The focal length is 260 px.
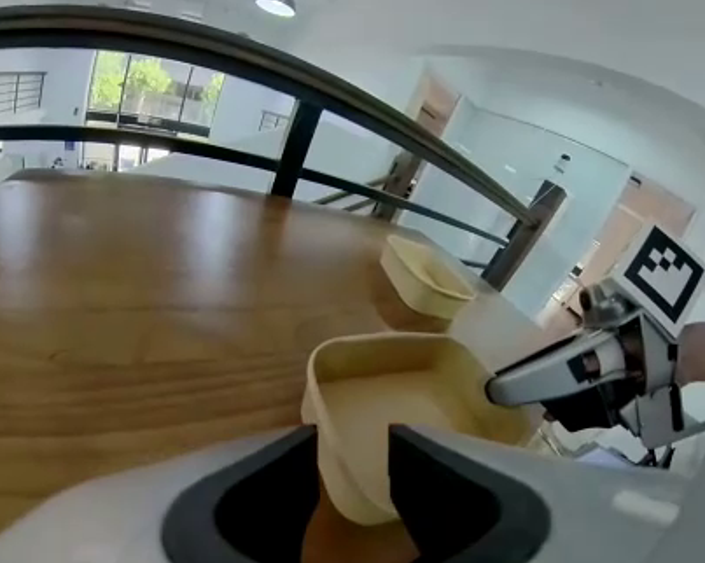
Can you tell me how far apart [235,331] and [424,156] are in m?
0.797

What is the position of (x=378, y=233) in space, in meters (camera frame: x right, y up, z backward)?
(0.062, 0.115, -0.622)

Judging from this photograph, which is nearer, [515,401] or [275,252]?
[515,401]

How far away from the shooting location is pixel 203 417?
137mm

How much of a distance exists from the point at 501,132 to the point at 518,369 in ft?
14.242

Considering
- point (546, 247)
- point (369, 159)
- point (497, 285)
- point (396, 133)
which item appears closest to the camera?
point (396, 133)

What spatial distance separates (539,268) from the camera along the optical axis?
3.036 meters

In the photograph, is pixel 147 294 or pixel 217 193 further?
pixel 217 193

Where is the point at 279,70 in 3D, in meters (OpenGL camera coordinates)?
(-0.146, 0.424, -0.445)

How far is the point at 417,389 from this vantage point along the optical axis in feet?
0.672

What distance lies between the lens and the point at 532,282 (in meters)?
3.100

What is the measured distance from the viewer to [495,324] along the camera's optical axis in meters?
0.457

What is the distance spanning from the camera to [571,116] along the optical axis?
2.362 m

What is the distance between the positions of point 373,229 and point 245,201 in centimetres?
30.1

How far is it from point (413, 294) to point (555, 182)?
1.820 meters

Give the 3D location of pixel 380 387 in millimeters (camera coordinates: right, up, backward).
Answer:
(22, -84, -200)

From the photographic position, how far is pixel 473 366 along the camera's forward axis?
0.669ft

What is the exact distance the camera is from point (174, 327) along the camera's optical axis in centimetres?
18.1

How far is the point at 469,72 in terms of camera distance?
282.3 cm

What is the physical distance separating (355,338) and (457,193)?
388.6cm

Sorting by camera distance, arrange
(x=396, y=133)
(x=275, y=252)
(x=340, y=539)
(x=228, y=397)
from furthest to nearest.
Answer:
(x=396, y=133) > (x=275, y=252) > (x=228, y=397) > (x=340, y=539)

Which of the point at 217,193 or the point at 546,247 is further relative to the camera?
the point at 546,247

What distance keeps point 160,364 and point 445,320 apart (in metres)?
0.350
